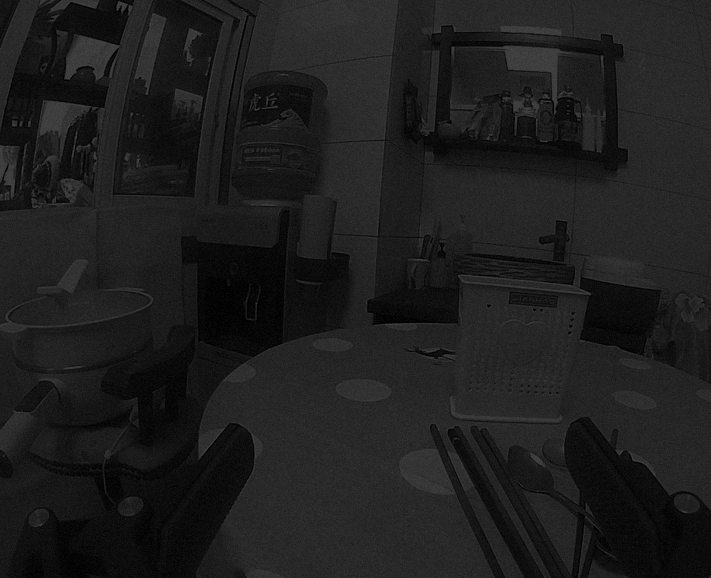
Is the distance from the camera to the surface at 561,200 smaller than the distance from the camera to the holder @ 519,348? Nope.
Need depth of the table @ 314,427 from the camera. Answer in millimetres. Approx. 379 millimeters.
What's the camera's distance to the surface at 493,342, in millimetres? Approx. 379 millimeters.
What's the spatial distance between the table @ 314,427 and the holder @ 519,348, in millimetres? Approx. 229 millimeters.
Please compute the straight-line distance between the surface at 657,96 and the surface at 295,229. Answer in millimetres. Approx. 1422 millimeters.
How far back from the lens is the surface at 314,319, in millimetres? Approx. 1188 millimeters.
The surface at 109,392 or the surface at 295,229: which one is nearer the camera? The surface at 109,392.
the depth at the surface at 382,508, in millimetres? Approx. 254 millimeters.
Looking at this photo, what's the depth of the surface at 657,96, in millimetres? Approx. 1007 millimeters.
